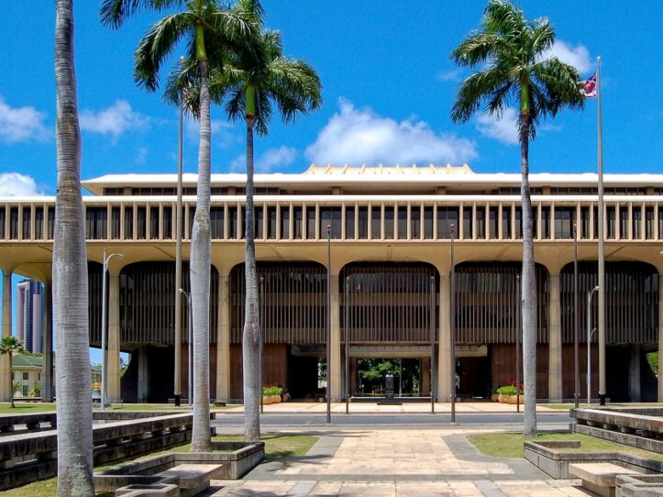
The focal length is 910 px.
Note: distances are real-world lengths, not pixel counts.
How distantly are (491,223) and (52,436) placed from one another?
165ft

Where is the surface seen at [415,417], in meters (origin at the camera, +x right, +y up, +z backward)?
(4.56, -9.14, -49.05)

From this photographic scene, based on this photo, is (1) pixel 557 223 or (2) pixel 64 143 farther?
(1) pixel 557 223

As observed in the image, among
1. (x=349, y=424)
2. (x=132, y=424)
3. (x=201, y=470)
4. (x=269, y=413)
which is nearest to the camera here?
(x=201, y=470)

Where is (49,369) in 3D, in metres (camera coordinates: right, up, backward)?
(-23.07, -9.90, -76.14)

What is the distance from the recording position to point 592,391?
7383 centimetres

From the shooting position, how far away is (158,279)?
239 ft

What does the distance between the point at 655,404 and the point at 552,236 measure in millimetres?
13401

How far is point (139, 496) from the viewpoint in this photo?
12840mm

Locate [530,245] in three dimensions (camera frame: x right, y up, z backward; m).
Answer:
(6.40, 0.10, -29.04)

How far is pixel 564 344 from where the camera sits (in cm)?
7223

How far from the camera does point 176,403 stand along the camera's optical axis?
54174 millimetres

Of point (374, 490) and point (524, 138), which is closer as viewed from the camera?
point (374, 490)

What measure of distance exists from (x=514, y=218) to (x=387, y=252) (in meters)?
10.1

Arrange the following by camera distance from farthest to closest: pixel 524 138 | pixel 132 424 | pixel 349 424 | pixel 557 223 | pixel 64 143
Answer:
pixel 557 223 → pixel 349 424 → pixel 524 138 → pixel 132 424 → pixel 64 143

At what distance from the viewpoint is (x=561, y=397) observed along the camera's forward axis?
68.0 metres

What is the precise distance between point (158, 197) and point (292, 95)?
37443 millimetres

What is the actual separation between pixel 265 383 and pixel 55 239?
62317 millimetres

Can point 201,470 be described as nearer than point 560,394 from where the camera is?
Yes

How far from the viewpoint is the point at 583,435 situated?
28189 mm

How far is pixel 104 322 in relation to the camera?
5333 cm

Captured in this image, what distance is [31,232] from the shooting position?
6544cm

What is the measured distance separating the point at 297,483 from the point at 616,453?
689 centimetres
